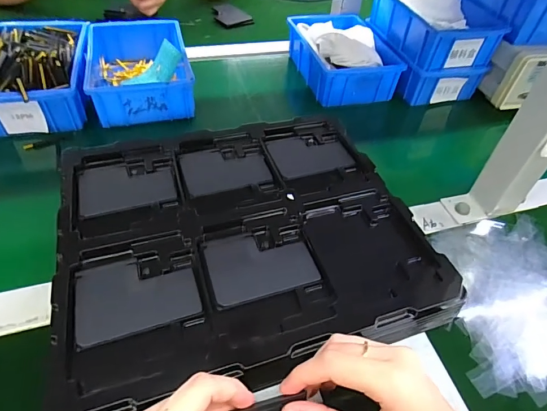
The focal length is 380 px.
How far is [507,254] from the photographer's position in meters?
0.41

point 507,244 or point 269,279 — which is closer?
point 269,279

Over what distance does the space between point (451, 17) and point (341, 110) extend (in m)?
0.23

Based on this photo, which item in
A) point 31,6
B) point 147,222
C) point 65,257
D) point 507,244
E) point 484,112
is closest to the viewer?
point 65,257

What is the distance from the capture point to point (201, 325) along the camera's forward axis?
0.29 meters

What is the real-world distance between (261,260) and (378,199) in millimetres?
143

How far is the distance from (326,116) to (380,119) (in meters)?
0.10

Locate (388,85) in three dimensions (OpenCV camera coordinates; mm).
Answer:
(181, -189, 588)

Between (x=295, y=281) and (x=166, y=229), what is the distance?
0.13m

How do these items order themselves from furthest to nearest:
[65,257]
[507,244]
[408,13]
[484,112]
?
[484,112], [408,13], [507,244], [65,257]

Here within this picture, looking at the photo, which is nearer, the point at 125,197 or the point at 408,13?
the point at 125,197

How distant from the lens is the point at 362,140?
0.66m

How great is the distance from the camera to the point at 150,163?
417 millimetres

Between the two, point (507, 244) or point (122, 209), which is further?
point (507, 244)

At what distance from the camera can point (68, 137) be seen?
0.50m

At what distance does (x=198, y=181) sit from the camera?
0.40 meters

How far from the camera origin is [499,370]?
0.32 metres

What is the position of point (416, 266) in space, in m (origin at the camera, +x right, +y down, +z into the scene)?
(0.129, 0.055, 0.337)

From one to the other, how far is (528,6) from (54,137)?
68.0cm

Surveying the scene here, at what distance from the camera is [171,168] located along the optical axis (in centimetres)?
41.3

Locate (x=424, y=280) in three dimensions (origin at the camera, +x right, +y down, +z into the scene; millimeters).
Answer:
(131, 65, 326)

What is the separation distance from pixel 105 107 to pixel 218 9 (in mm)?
453

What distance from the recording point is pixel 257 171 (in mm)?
421
